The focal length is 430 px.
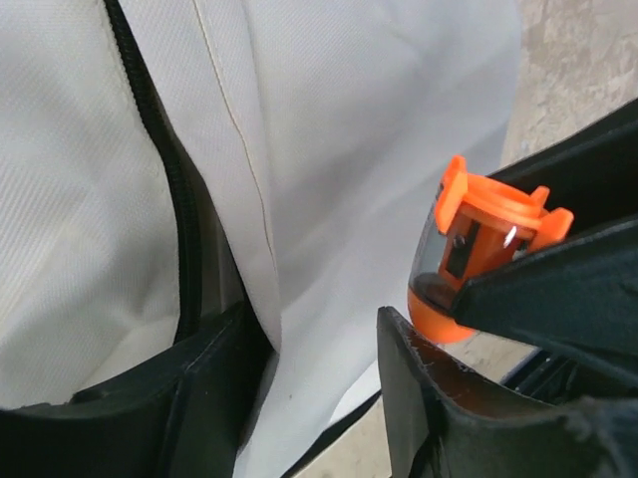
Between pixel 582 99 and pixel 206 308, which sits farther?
pixel 582 99

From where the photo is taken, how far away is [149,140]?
11.3 cm

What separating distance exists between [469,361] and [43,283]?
0.355 metres

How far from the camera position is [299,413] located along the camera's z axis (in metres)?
0.190

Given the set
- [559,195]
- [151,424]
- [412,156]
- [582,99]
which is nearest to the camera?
[151,424]

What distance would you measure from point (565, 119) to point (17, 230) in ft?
1.273

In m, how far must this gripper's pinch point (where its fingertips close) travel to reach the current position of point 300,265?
0.020

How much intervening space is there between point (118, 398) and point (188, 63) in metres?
0.079

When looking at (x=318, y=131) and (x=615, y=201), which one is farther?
(x=318, y=131)

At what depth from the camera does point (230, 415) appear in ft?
0.369

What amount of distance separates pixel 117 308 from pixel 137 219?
2.6cm

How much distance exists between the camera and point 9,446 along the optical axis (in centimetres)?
4.1

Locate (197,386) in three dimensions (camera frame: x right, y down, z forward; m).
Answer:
(-0.024, 0.029, 0.086)

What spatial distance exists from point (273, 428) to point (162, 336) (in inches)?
3.10

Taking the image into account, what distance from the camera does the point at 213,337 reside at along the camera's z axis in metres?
0.108

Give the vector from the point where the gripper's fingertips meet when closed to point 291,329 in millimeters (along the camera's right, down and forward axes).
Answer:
(-10, 10, 18)

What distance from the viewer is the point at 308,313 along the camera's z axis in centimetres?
17.0

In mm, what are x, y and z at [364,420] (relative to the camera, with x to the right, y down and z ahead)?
(36, 143, 337)

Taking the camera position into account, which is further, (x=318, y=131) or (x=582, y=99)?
(x=582, y=99)

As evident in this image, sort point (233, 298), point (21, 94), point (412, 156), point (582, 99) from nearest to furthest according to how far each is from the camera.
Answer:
1. point (21, 94)
2. point (233, 298)
3. point (412, 156)
4. point (582, 99)

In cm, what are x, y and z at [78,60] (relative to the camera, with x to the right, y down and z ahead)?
(-5.4, -4.1, 9.9)

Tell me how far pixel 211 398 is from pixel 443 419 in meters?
0.054

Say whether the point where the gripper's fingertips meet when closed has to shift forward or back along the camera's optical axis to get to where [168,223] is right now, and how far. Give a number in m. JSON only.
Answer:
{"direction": "back", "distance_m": 0.026}

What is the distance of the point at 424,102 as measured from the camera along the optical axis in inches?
6.93

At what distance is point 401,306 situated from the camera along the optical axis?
0.688 ft

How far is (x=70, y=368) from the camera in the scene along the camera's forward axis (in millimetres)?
119

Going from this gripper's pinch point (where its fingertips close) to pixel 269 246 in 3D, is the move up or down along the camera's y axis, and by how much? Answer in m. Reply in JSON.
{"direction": "up", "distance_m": 0.023}
